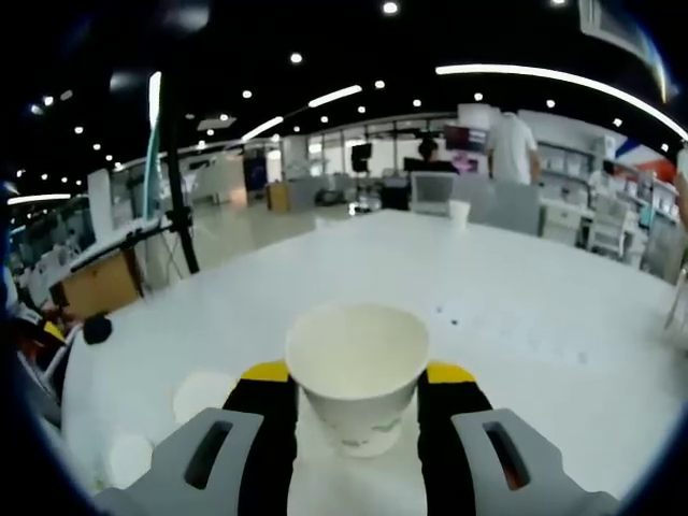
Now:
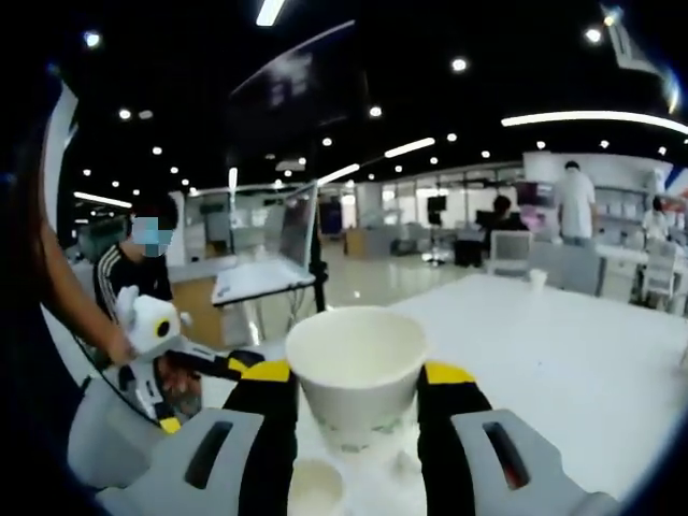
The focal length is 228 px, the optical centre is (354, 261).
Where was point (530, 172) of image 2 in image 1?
[464, 122]
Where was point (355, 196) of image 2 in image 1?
[280, 150]
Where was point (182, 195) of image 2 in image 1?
[107, 172]
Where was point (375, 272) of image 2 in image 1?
[299, 224]
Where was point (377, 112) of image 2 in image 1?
[298, 58]
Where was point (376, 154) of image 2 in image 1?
[300, 104]
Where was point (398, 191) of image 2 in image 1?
[325, 143]
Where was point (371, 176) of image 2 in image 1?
[296, 129]
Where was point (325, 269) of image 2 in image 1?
[189, 214]
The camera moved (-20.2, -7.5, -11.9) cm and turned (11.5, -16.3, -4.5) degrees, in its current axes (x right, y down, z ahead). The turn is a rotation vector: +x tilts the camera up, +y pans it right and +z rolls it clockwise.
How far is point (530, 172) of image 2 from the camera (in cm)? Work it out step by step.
Match in image 1: (464, 122)
Lens distortion: too large to triangulate
Depth by eye ≈ 355.1 cm
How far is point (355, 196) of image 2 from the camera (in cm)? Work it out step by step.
Match in image 1: (280, 150)
Lens distortion: too large to triangulate
Depth by eye ≈ 595.3 cm
